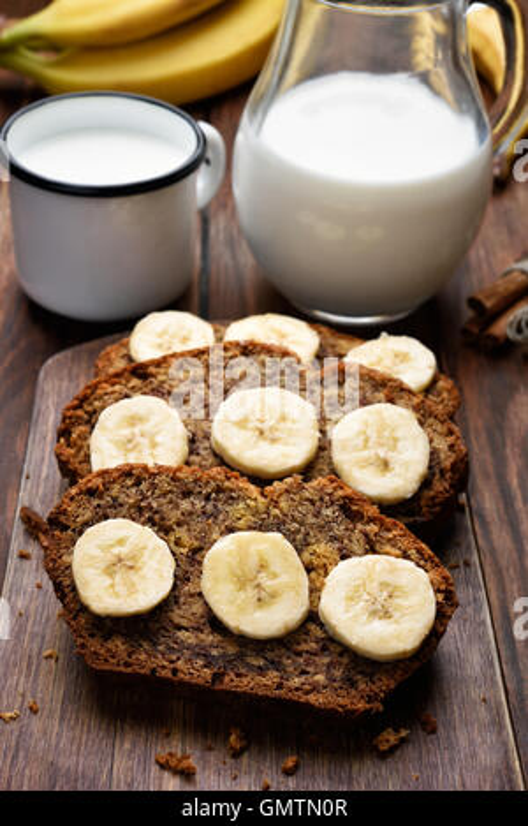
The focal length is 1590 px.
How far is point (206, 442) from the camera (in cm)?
49.9
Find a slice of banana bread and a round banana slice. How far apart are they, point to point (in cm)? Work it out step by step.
Slice of banana bread: pixel (187, 610), depth ≈ 45.5 cm
Round banana slice: pixel (379, 606), depth ≈ 44.4 cm
Gap in the image plane ≈ 5.4 cm
Depth gap = 45.5 - 44.4 = 1.1 cm
Distance = √(gap in the image plane² + depth gap²) = √(5.4² + 1.1²) = 5.5 cm
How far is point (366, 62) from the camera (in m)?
0.529
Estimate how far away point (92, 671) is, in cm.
45.6
